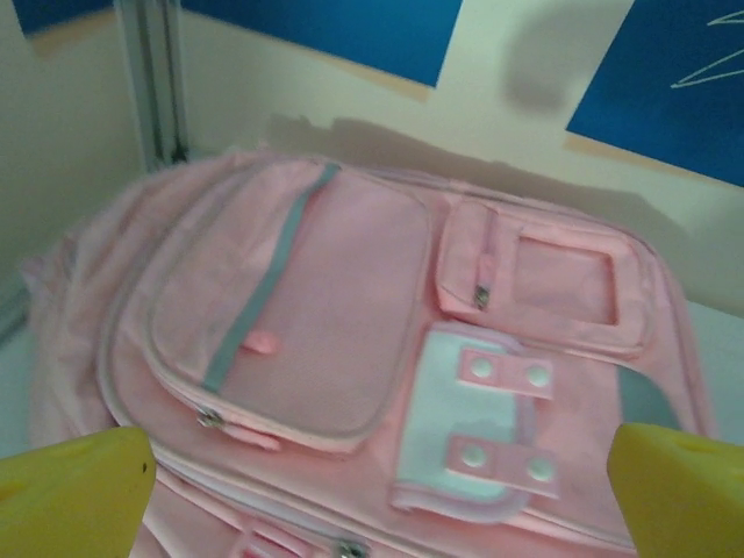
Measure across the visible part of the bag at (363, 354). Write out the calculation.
Real size ≈ 42.1 cm
Endpoints: (40, 354), (694, 354)
Size in pixels = 694 − 40 = 654 px
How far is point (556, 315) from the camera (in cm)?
31.9
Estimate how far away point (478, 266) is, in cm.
33.2
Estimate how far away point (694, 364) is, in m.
0.314
